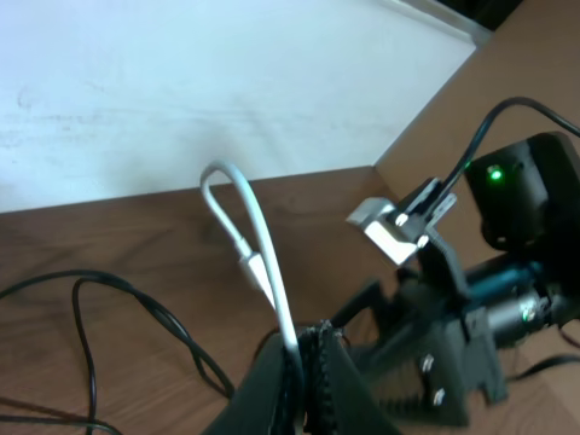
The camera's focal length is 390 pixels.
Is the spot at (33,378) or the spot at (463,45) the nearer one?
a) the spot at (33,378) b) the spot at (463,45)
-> a
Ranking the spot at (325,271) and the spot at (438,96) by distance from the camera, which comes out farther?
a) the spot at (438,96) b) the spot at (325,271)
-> a
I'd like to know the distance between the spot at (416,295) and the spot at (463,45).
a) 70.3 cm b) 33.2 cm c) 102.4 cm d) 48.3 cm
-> a
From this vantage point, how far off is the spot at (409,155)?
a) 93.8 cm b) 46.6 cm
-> a
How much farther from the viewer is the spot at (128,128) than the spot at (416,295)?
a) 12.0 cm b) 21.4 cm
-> b
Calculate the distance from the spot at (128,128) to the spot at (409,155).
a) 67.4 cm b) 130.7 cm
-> a
